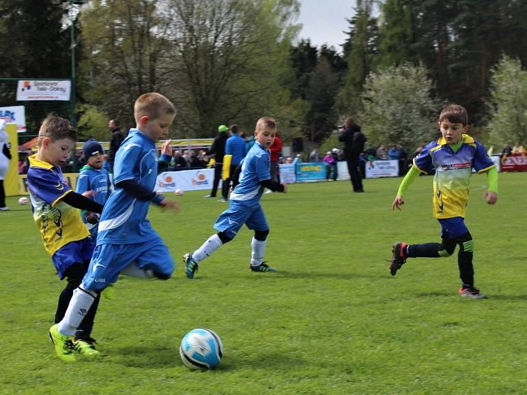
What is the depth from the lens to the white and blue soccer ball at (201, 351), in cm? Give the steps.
Opposite edges: (179, 348), (223, 348)
Real span across the view ≈ 28.2 cm
Apparent span = 223 - 179 = 44 px
Focal length ≈ 720 px
Distance from the camera = focal length * real span / apparent span = 720 * 28.2 / 44 = 461.5 cm
